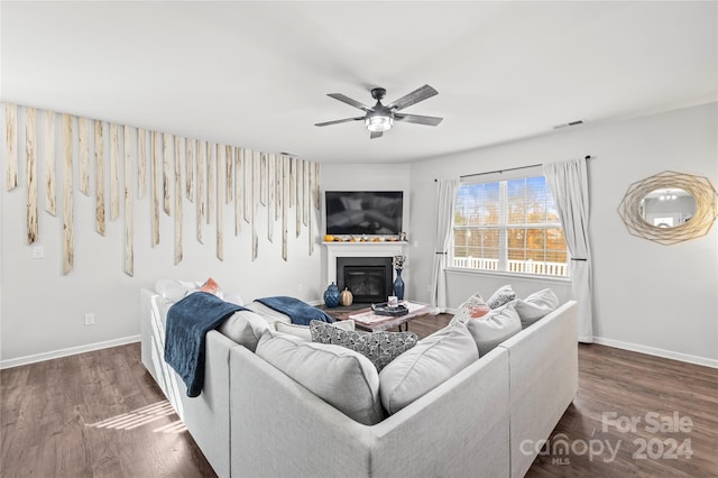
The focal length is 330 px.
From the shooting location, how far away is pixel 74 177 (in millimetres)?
3529

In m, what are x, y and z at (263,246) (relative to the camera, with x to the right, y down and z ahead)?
(-1.48, 0.11, 5.18)

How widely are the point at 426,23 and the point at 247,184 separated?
364 centimetres

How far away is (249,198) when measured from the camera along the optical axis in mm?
4980

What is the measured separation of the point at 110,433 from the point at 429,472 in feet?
7.03

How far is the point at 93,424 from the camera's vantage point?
2.21 m

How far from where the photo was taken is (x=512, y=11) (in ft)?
6.19

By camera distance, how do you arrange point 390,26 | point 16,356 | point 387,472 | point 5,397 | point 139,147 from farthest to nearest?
1. point 139,147
2. point 16,356
3. point 5,397
4. point 390,26
5. point 387,472

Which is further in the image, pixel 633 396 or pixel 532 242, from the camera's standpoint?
pixel 532 242

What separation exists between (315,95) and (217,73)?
0.82m

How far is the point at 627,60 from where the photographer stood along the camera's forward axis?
2.40 meters

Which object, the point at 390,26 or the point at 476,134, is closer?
the point at 390,26

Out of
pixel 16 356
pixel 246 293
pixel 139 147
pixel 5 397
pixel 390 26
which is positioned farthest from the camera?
pixel 246 293

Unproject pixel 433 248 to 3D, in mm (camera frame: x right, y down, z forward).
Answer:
(1236, 158, 5543)

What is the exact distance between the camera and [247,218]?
4.97 meters

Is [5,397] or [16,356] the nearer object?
[5,397]

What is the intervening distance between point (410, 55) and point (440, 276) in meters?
3.65

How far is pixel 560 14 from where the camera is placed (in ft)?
6.30

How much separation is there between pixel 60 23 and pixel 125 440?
2.54 m

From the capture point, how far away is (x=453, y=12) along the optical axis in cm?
190

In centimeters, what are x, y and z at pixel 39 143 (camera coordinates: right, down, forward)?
(-318, -96, 333)

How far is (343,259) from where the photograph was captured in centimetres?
577

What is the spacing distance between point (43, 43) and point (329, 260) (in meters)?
4.23
